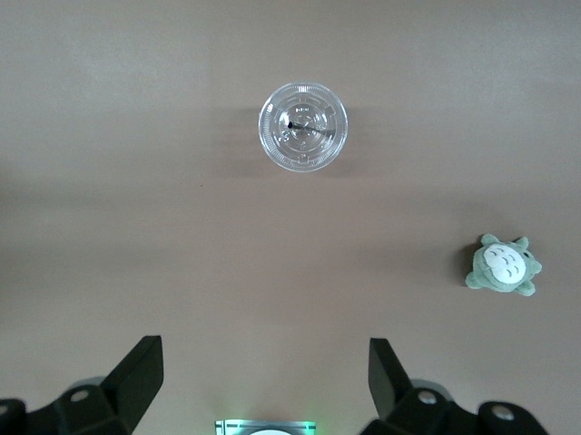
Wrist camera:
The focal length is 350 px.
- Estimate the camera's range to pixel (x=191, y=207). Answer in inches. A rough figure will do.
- The camera is 22 in from pixel (x=191, y=207).
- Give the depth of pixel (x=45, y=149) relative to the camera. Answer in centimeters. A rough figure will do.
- It's 54 cm away.
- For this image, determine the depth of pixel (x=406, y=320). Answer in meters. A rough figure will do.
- Looks like 0.62 m.
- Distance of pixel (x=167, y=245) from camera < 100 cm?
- Yes
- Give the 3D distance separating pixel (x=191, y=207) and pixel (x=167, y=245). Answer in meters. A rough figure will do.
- Looks like 0.08 m.
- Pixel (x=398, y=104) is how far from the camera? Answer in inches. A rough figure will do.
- Maybe 20 in.
